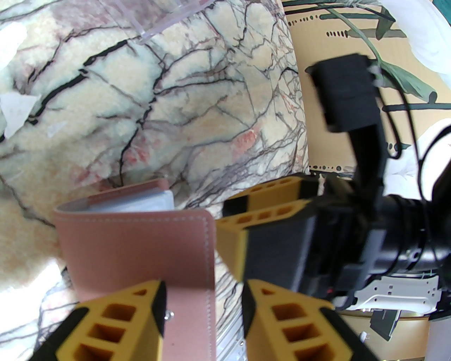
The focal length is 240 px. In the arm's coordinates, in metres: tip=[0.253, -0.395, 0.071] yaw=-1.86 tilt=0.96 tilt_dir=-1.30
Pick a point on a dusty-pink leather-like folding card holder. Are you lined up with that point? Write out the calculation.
Dusty-pink leather-like folding card holder: pixel (113, 251)
Going straight down, the gripper lands at: (192, 281)
Error right in the image ≈ -0.022 m
Error up in the image ≈ 0.013 m
Image right, in the arm's axes = (cos(yaw), sin(yaw)) = (cos(-1.86), sin(-1.86)) = (-0.285, -0.958)
Image up, in the arm's axes = (-sin(yaw), cos(yaw)) = (0.958, -0.285)
Move = error right * image right + error up * image up = -0.022 * (-0.285, -0.958) + 0.013 * (0.958, -0.285) = (0.019, 0.017) m
New position = tip + move = (0.253, -0.395) + (0.019, 0.017) = (0.272, -0.378) m
Length of the move = sqrt(0.019^2 + 0.017^2) = 0.025 m
Lined up (within 0.02 m)? 0.025 >= 0.02, so no
